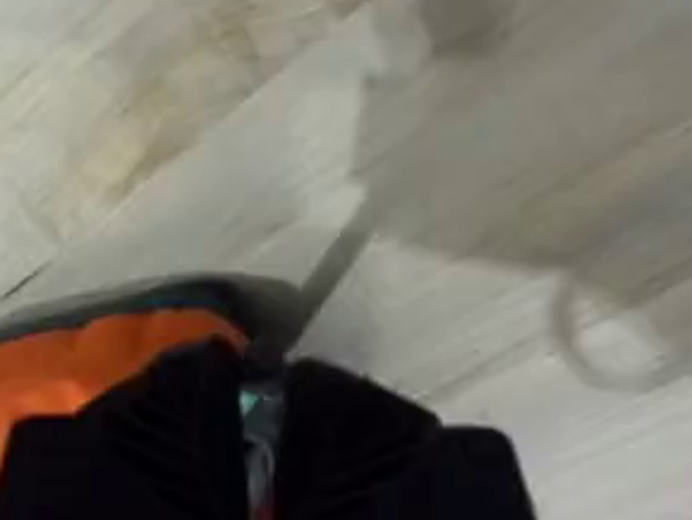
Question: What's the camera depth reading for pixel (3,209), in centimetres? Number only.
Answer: 36.3

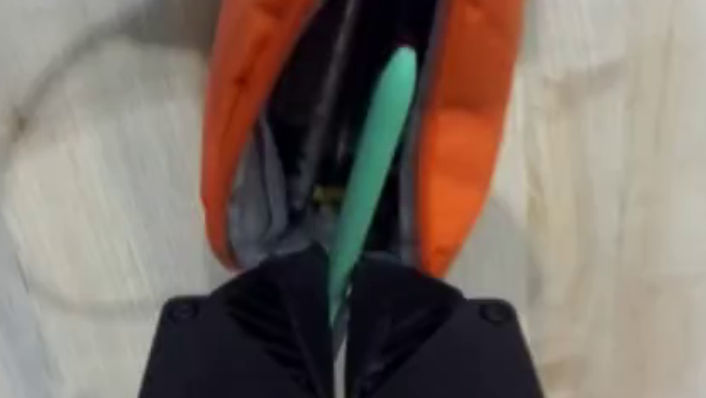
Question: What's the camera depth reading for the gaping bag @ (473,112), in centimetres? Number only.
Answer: 18.3

